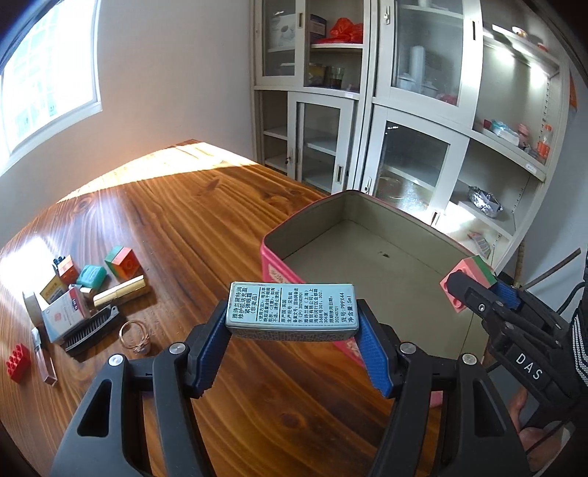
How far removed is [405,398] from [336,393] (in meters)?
0.141

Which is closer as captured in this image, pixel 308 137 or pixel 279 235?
pixel 279 235

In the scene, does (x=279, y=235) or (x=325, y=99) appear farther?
(x=325, y=99)

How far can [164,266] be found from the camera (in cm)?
26.8

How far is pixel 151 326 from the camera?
0.203 m

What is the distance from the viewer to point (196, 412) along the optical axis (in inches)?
5.67

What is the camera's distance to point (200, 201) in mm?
385

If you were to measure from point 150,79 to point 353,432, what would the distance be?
4.810 feet

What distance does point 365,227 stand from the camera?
1.093ft

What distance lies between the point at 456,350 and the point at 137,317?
36.3cm

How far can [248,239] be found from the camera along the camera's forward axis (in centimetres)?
31.0

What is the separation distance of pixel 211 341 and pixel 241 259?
8.02 inches

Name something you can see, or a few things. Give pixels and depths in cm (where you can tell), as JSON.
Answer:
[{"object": "ring", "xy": [134, 335]}, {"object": "black comb", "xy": [92, 326]}, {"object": "gold tube", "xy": [119, 291], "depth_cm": 20.8}, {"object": "white box", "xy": [66, 317]}, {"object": "small grey-blue printed box", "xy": [292, 310], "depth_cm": 10.1}, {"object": "red brick", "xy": [17, 361]}]

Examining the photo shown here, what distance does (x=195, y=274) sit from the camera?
0.261 meters

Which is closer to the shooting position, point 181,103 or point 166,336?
point 166,336

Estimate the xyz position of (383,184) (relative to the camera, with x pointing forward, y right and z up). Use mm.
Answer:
(1011, 456, 300)

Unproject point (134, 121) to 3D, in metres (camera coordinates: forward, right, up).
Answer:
(0.863, -0.836, 0.664)

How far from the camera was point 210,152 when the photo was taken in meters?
0.593
